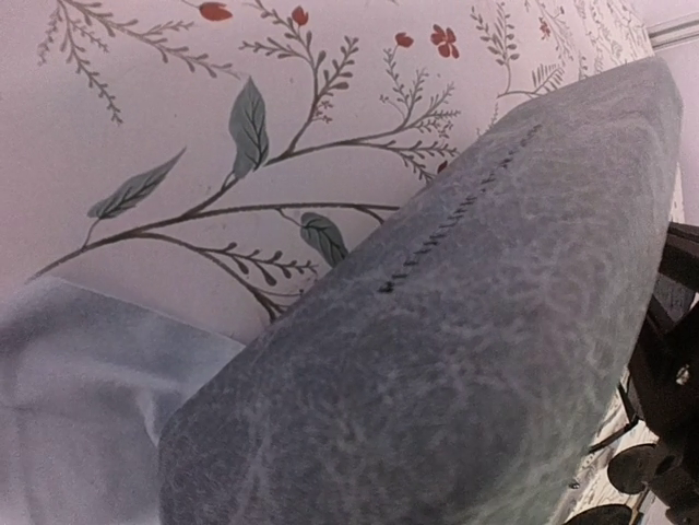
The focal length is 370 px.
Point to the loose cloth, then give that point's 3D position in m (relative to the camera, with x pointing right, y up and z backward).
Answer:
(76, 383), at (-0.066, -0.031, -0.072)

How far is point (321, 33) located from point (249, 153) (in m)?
0.049

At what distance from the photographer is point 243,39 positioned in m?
0.094

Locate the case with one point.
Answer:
(470,328)

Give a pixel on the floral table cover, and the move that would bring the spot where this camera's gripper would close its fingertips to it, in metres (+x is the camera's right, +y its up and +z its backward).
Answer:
(164,88), offset (-0.049, 0.097, 0.010)

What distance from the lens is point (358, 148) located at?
11.3 cm

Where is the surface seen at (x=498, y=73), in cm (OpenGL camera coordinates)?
(7.1, 8.6, -15.0)

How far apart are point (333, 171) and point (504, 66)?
11.3cm

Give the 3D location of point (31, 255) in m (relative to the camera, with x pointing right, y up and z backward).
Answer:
(-0.077, 0.001, -0.068)

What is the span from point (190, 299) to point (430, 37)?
0.129 meters

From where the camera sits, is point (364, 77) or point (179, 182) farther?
point (364, 77)

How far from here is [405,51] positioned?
12.3 centimetres

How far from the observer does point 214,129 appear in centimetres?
9.1

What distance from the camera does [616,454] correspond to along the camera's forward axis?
0.799 ft

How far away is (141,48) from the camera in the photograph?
80mm

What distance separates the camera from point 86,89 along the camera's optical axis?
0.074m

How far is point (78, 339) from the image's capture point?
0.240 ft

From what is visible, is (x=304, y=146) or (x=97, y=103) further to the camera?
(x=304, y=146)

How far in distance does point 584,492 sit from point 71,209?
0.358 metres
